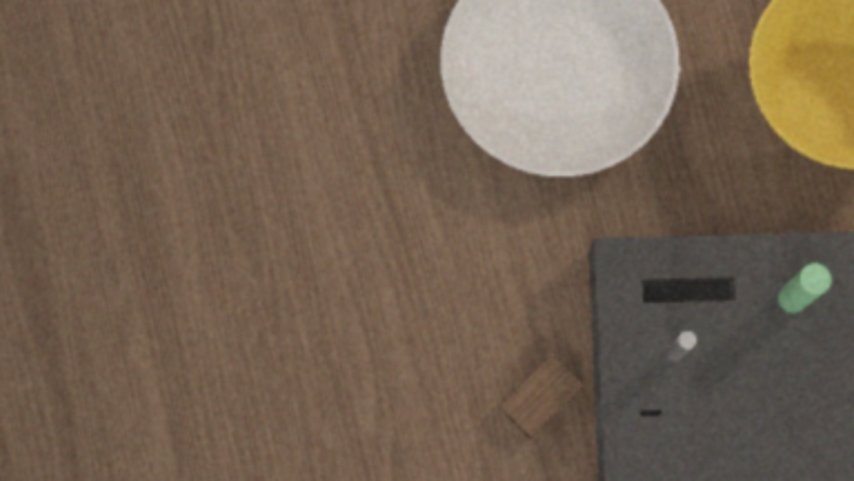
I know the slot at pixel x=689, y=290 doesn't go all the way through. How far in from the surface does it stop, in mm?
25 mm

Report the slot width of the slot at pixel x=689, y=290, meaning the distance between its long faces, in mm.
17 mm

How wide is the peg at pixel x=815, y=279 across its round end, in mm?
20 mm

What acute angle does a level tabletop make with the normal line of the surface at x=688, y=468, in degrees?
90°

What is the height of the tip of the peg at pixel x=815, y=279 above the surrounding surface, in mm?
69 mm

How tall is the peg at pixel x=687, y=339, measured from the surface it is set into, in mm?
61 mm

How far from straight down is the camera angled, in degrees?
12°

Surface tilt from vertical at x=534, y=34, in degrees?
90°

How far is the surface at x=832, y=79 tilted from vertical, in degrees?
90°

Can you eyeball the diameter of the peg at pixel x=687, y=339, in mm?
11 mm

